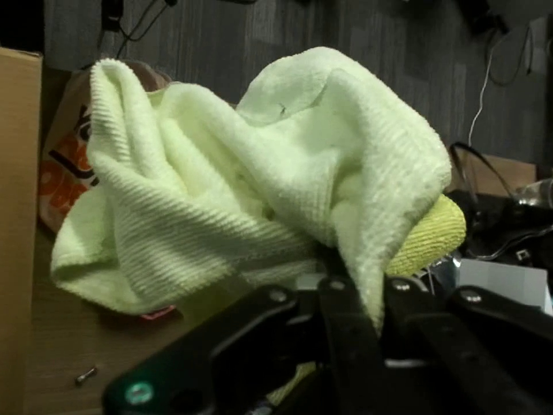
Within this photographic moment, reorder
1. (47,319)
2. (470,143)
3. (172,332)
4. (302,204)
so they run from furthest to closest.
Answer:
(470,143) → (172,332) → (47,319) → (302,204)

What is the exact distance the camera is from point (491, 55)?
95.12 inches

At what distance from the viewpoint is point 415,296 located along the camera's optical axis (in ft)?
0.404

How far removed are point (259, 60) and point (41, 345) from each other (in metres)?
1.338

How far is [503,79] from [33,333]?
2645 millimetres

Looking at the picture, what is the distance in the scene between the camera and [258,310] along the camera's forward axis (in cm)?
11.3

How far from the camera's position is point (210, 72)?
157.4 cm

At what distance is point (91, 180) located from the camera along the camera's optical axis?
25.24 inches

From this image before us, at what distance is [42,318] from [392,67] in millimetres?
1864

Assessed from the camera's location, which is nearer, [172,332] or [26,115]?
[26,115]

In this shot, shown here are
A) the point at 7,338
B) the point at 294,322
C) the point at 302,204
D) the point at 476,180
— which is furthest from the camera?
the point at 476,180

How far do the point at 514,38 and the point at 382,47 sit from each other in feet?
3.535

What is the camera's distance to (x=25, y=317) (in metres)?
0.407

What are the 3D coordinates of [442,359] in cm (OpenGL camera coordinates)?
(3.5, -3.2, -9.0)

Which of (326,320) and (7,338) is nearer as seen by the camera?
(326,320)

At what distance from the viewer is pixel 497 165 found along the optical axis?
1.190 m

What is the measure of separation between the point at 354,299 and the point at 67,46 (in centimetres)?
146.7

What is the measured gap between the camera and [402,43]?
6.807 feet

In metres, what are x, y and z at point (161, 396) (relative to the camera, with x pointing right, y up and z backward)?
(-0.023, -0.038, -0.083)

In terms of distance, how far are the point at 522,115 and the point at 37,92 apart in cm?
276.0

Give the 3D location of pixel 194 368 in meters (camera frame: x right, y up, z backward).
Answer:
(-0.018, -0.035, -0.092)

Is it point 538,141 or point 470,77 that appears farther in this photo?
point 538,141

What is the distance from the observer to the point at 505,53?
2.485 metres
